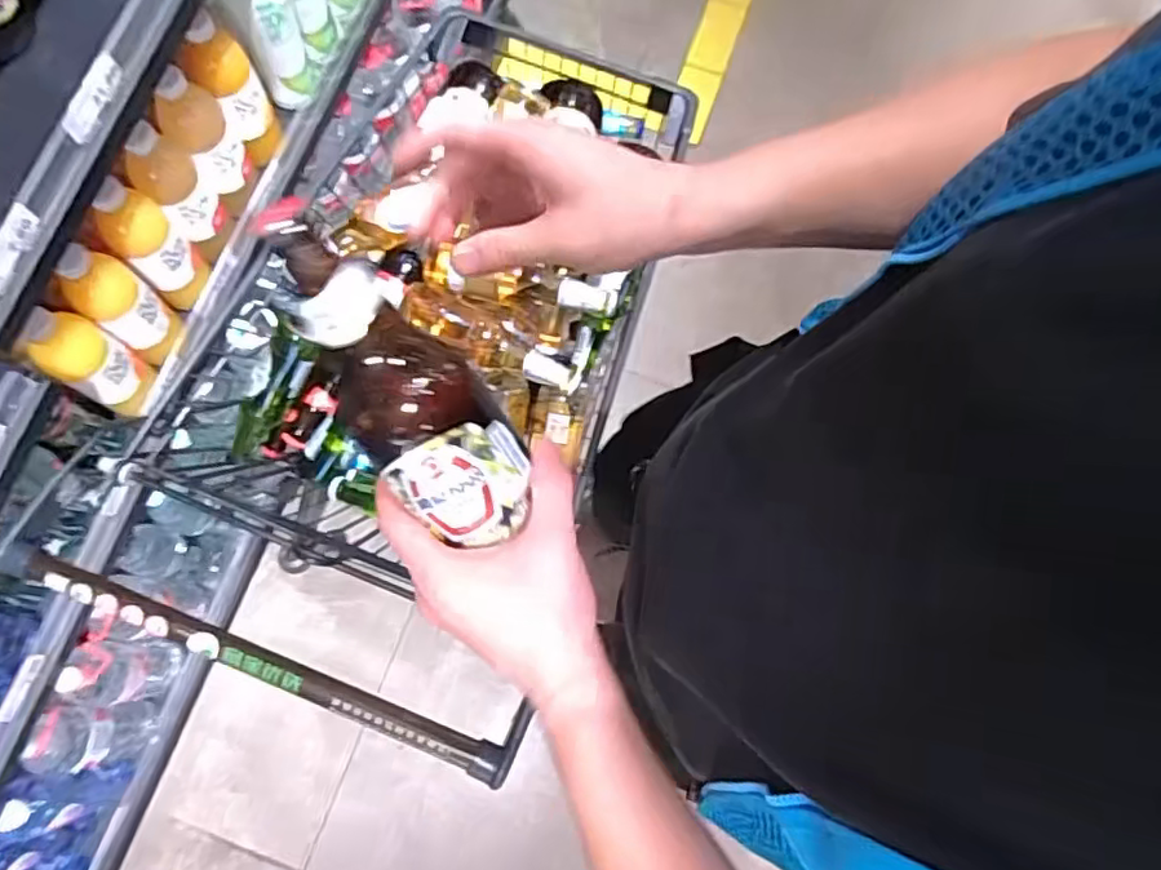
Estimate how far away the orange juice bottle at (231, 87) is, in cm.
100.7
